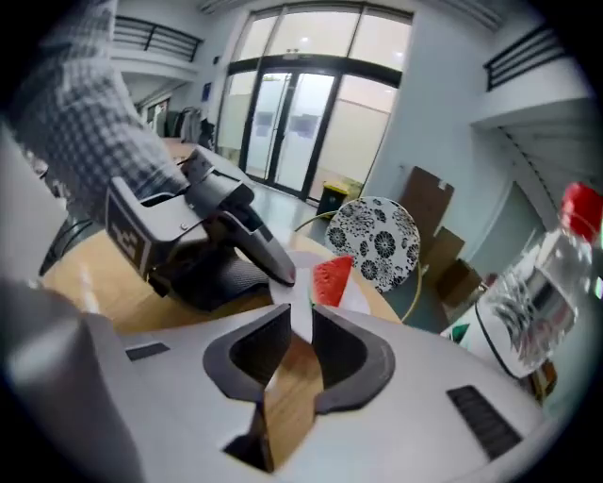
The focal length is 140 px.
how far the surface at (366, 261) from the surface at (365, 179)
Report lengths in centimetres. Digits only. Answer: 205.1
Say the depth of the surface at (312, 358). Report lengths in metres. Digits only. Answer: 0.114
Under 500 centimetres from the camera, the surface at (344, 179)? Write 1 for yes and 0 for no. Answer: 1
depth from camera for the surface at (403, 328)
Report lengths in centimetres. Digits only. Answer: 6.0
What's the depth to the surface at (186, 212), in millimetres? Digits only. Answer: 88
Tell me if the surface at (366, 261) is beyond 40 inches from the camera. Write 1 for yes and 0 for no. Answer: 0
